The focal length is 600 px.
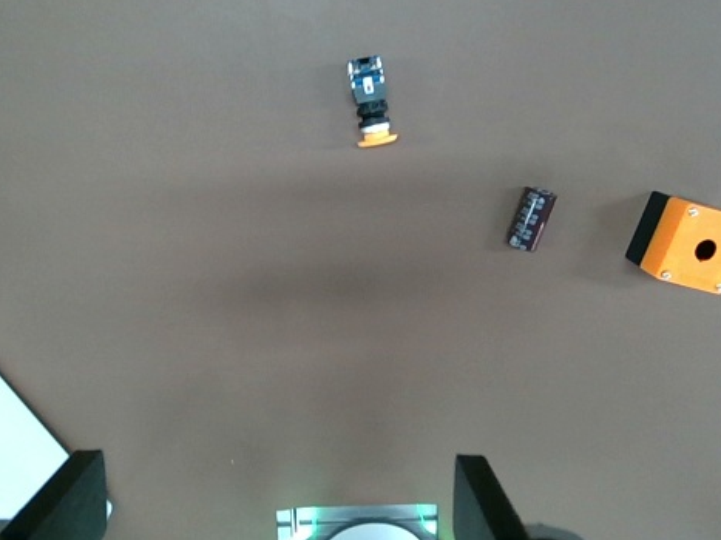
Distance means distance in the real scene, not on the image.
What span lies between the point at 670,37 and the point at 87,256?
619mm

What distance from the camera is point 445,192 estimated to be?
614 mm

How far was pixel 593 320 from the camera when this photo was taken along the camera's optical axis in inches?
26.65

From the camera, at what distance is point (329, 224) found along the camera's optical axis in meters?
0.616

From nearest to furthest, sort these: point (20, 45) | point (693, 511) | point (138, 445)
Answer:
point (20, 45) → point (138, 445) → point (693, 511)

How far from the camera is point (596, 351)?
0.691m

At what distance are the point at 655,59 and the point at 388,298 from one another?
0.352 m

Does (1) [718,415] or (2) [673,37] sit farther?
(1) [718,415]

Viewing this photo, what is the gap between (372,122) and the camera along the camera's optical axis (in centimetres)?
55.3

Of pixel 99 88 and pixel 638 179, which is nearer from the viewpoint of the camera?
pixel 99 88

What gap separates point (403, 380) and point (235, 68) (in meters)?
0.381

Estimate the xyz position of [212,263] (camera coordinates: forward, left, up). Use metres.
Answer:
(0.621, 0.156, 0.007)

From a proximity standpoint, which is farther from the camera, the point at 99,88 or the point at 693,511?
the point at 693,511

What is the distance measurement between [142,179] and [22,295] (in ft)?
0.619

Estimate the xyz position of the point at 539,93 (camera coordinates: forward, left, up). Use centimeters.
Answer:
(58.6, -17.4, 17.2)

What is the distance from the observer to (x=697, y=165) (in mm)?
624

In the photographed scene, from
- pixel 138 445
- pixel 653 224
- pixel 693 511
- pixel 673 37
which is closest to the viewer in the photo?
pixel 673 37

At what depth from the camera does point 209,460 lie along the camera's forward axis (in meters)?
0.705

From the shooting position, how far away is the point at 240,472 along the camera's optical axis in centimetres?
71.4

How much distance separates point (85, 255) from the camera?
60.8 centimetres

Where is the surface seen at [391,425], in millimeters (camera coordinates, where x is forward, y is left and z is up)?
(706, -35, -181)

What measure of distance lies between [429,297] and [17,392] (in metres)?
0.476

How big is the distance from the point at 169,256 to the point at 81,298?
10.9 centimetres
